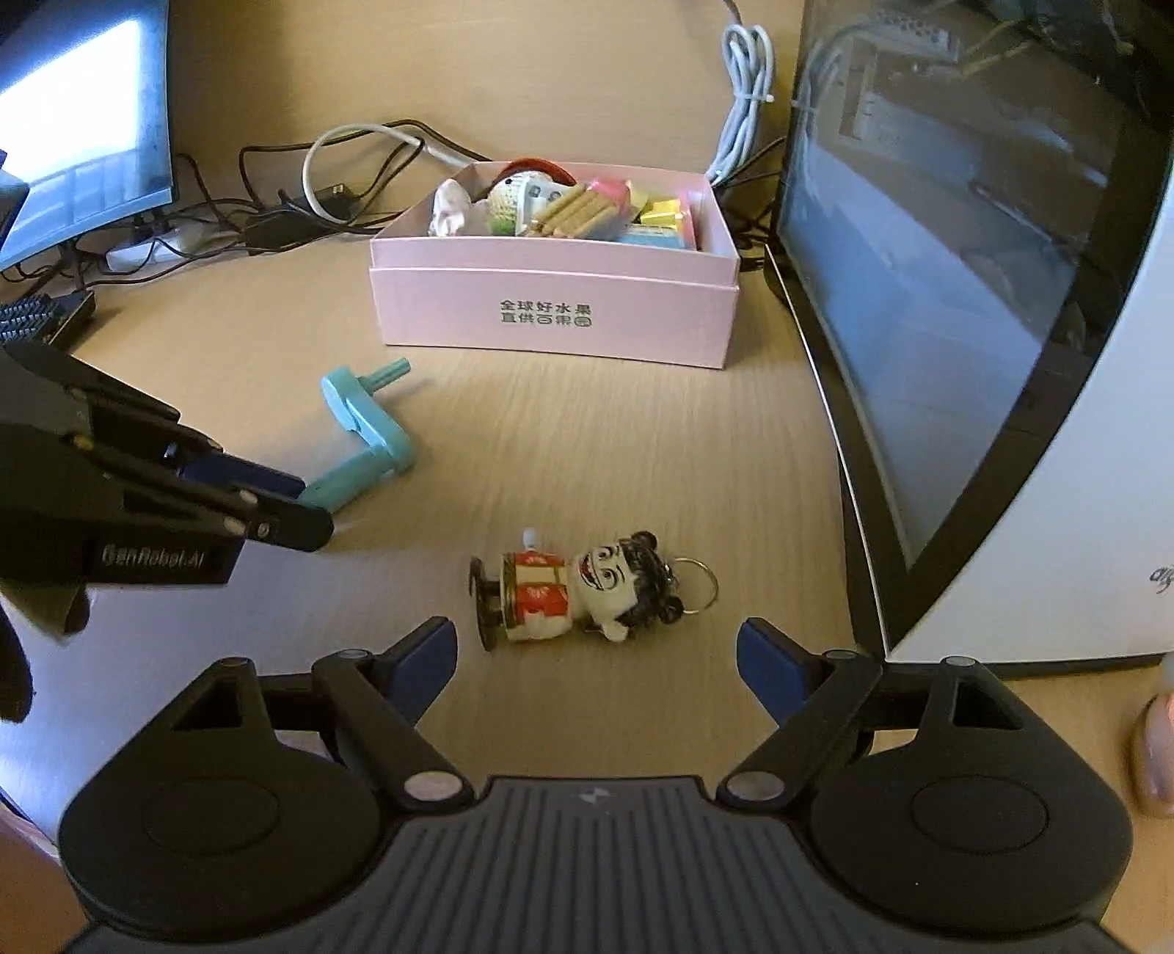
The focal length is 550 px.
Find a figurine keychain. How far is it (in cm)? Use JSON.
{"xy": [617, 588], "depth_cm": 16.9}
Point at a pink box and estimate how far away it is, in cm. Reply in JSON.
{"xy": [642, 303], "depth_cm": 27.4}
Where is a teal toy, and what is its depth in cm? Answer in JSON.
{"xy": [352, 405], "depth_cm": 23.3}
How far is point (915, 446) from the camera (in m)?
0.165
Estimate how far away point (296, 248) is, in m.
0.435
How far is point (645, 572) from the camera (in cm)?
17.2
